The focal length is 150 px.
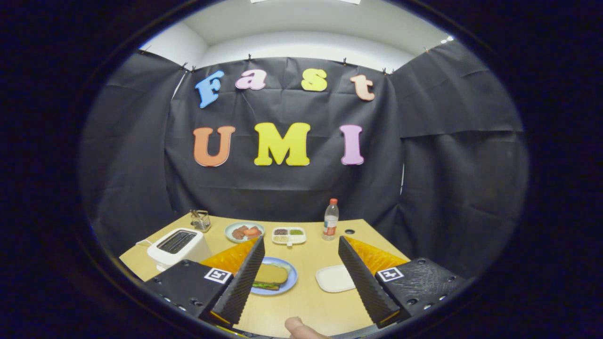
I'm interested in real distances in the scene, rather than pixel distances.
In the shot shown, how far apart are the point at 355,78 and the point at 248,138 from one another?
978 mm

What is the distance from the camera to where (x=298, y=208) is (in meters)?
0.956

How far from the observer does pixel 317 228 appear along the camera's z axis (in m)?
0.760

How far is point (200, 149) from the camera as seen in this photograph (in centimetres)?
84.6

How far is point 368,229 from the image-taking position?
703mm

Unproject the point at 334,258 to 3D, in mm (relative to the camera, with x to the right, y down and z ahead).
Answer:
(109, 373, 478)

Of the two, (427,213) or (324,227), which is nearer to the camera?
(324,227)

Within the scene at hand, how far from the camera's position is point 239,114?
0.883 m

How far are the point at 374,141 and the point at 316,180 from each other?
20.47 inches

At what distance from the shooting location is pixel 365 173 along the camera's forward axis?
98.7 centimetres

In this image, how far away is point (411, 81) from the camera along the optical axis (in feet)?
2.359

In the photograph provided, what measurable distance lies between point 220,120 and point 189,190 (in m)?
0.607

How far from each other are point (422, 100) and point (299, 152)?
992 mm

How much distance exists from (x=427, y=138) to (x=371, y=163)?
460 millimetres

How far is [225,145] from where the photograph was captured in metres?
0.886

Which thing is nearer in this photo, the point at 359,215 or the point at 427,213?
the point at 427,213

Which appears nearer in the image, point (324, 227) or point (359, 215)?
point (324, 227)

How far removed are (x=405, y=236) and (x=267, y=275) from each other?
988 millimetres

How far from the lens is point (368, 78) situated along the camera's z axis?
3.099 feet

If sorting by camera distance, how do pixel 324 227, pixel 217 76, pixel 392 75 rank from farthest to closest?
pixel 392 75, pixel 217 76, pixel 324 227

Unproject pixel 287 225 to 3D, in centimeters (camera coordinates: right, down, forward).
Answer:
(-10.2, 32.9, 78.1)

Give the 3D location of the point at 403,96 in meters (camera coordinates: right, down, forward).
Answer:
(0.770, -0.693, 0.854)

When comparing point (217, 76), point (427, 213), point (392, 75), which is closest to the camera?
point (427, 213)
